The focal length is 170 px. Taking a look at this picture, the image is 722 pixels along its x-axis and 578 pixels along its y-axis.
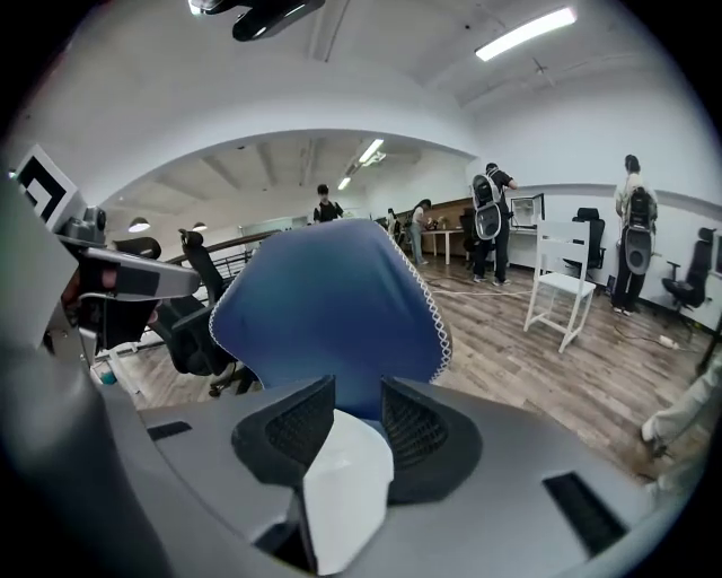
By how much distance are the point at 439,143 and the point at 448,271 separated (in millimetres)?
2069

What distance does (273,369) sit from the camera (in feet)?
1.019

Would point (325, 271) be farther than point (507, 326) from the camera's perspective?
No

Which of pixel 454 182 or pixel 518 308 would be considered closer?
pixel 518 308

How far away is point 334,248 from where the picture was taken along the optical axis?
0.855 feet

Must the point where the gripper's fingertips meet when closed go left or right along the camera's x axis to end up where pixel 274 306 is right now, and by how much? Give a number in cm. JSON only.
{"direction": "left", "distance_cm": 14.9}

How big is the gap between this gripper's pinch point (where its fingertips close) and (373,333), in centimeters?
14.1

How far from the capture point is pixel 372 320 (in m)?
0.243

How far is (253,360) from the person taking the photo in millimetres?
315

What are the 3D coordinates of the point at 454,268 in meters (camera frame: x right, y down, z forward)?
(1.771, -0.426, 3.001)

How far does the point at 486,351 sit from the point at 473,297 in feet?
3.141

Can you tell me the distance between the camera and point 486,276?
2.294m

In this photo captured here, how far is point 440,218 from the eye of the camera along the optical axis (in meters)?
3.765

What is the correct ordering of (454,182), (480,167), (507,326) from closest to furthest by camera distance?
(507,326), (480,167), (454,182)

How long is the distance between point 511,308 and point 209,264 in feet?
9.069

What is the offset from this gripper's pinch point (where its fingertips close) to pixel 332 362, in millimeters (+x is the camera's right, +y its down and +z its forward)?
(-42, 70, 167)

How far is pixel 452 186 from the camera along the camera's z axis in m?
3.114

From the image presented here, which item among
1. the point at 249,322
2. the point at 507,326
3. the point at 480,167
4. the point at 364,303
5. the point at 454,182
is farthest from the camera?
the point at 454,182

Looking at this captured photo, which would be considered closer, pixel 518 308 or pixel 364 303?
pixel 364 303

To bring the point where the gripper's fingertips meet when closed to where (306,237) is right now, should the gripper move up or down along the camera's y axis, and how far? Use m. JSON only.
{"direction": "up", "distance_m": 0.144}

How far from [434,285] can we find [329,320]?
2248mm

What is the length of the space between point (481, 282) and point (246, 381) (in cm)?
269.8

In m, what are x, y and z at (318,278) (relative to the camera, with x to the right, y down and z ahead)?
(-0.068, -0.019, 0.264)

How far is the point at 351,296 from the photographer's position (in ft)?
0.823

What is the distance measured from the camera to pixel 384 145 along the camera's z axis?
125.20 inches

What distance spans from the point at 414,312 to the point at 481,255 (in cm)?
250.3

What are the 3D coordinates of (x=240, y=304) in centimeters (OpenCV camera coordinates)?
(-24.1, 2.8, 29.8)
